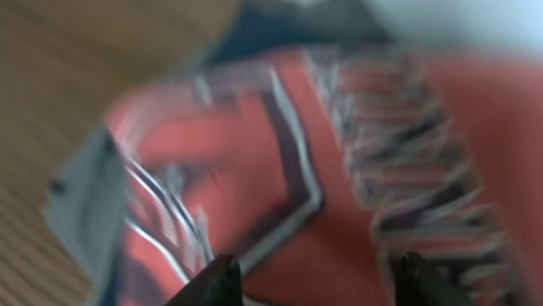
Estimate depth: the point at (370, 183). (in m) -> 0.142 meters or so.
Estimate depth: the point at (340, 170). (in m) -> 0.143 meters or so.
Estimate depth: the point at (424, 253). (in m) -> 0.133 meters or so.
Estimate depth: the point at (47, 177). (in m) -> 0.304 meters or so.
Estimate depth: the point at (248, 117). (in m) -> 0.149 meters or so.
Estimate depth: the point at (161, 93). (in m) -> 0.160 meters or so.
